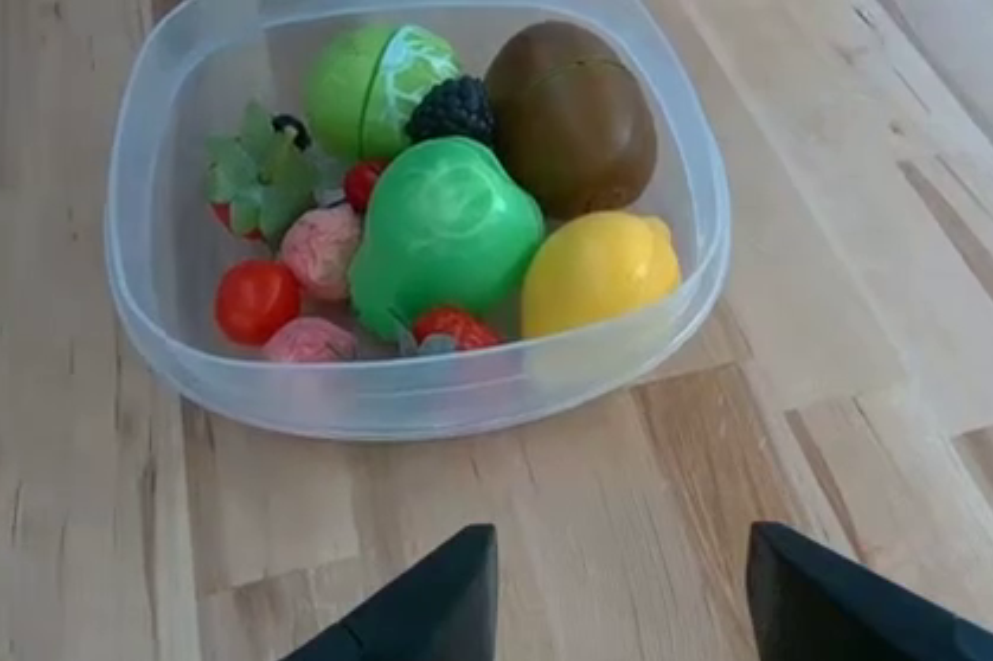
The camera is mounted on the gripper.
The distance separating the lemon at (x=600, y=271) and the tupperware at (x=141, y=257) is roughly 5 inches.
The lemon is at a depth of 8 inches.
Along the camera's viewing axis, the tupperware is 8 inches out.
